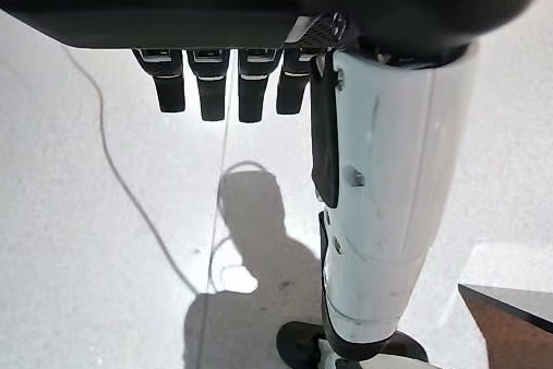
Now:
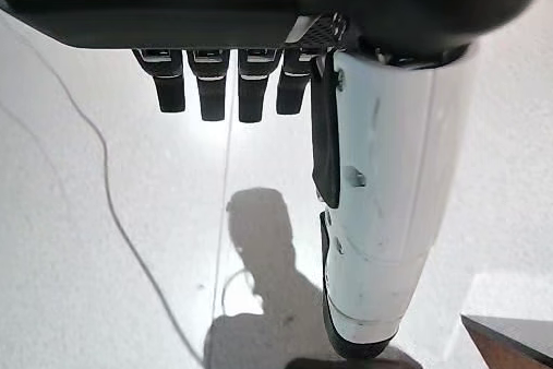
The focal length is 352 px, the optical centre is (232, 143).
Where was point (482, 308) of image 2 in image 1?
[480, 278]
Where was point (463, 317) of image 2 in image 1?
[460, 286]
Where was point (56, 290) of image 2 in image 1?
[49, 252]
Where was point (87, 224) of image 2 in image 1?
[81, 187]
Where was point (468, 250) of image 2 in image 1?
[468, 221]
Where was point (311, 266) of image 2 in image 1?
[309, 234]
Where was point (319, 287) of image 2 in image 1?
[316, 257]
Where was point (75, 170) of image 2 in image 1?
[69, 133]
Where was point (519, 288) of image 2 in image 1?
[518, 260]
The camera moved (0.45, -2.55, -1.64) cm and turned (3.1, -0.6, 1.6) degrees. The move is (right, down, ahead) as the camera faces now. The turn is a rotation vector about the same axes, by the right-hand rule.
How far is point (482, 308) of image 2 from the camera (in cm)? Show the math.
Same point in image 1: (480, 278)
Lens distortion: small
Without the rotation = (480, 278) rotated by (-3.1, 0.6, -1.6) degrees = (495, 294)
Disparity in y = 294 - 308 = -14 px
Pixels from centre = 294 - 143 = 151 px
Depth = (focal length × move down - pixels from centre × move ahead) / disparity = (352 × (-2.55) - 151 × (-1.64)) / (-14) = (-897.6 - (-247.64)) / (-14) = -649.96 / (-14) = 46.4 cm
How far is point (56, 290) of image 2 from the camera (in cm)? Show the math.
Same point in image 1: (49, 252)
Lens distortion: small
Without the rotation = (49, 252) rotated by (-3.1, 0.6, -1.6) degrees = (54, 278)
Disparity in y = 278 - 290 = -12 px
Pixels from centre = 278 - 143 = 135 px
Depth = (focal length × move down - pixels from centre × move ahead) / disparity = (352 × (-2.55) - 135 × (-1.64)) / (-12) = (-897.6 - (-221.4)) / (-12) = -676.2 / (-12) = 56.4 cm
